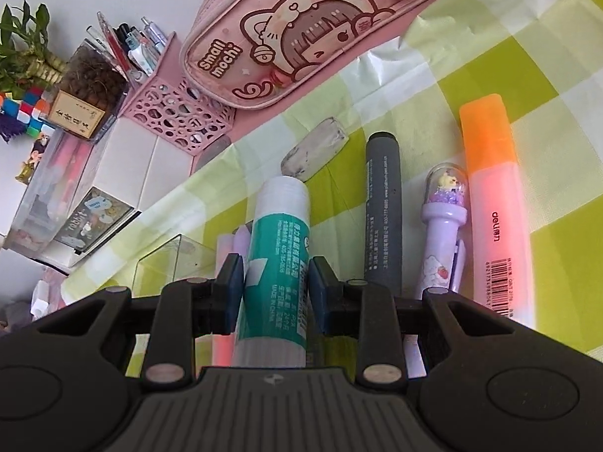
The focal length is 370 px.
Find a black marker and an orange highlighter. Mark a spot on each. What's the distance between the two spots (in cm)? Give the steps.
Black marker: at (382, 211), depth ~ 16.1 cm
Orange highlighter: at (499, 201), depth ~ 12.5 cm
Offset in the image plane ~ 4.0 cm
Depth offset = 16.1 - 12.5 = 3.6 cm
Straight-line distance = sqrt(offset in the image plane**2 + depth offset**2) = sqrt(4.0**2 + 3.6**2) = 5.4 cm
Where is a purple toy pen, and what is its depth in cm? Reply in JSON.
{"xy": [444, 226], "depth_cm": 13.9}
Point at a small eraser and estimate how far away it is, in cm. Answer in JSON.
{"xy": [315, 149], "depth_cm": 23.6}
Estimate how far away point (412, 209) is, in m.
0.17
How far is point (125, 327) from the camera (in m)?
0.08
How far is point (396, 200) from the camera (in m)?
0.17
